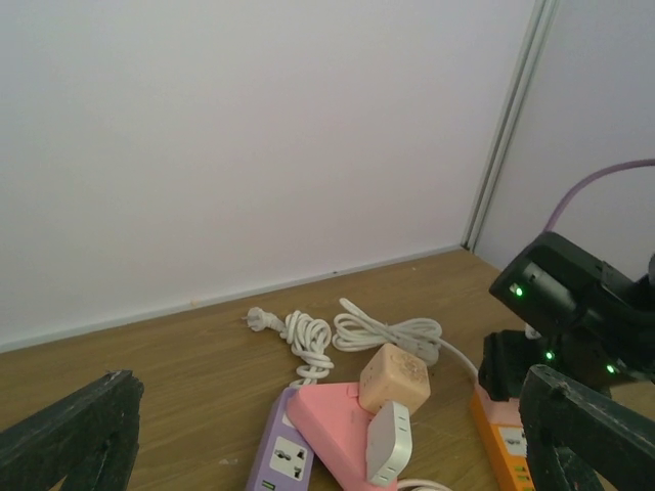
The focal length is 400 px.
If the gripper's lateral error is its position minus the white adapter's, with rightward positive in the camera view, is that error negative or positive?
Negative.

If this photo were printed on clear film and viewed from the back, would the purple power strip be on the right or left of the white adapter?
Right.

